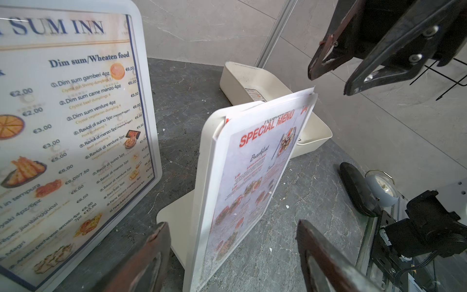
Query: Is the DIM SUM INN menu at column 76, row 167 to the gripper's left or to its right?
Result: left
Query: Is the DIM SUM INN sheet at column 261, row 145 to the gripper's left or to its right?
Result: right
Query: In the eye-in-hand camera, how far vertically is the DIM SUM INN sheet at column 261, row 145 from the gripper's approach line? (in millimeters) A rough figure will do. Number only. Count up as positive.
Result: 23
